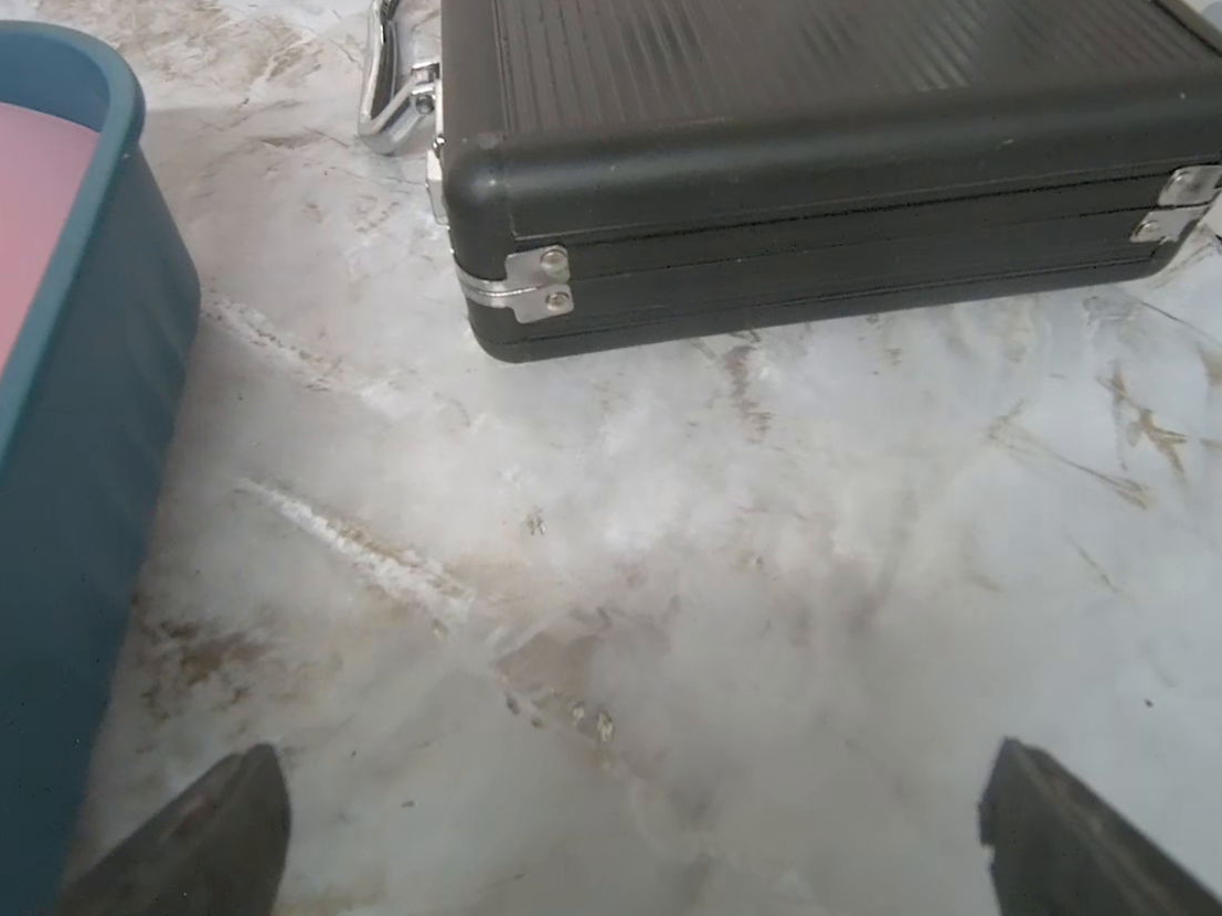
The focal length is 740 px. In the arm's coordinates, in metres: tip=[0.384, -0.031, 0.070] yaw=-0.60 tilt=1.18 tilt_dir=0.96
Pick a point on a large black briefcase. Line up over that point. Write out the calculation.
Large black briefcase: at (805, 83)
Going straight down, the gripper lands at: (639, 876)
Gap right in the image: about 0.038 m
Gap up in the image: about 0.140 m
Image right, in the arm's axes = (cos(yaw), sin(yaw)) = (cos(-0.60), sin(-0.60)) = (0.825, -0.565)
Image up, in the arm's axes = (-sin(yaw), cos(yaw)) = (0.565, 0.825)
Move = gap right * image right + gap up * image up = 0.038 * (0.825, -0.565) + 0.140 * (0.565, 0.825) = (0.110, 0.094) m
Goal = tip + move = (0.384, -0.031) + (0.110, 0.094) = (0.494, 0.063) m
Length of the move = sqrt(0.110^2 + 0.094^2) = 0.145 m
Already lined up (within 0.02 m)? 0.145 >= 0.02, so no
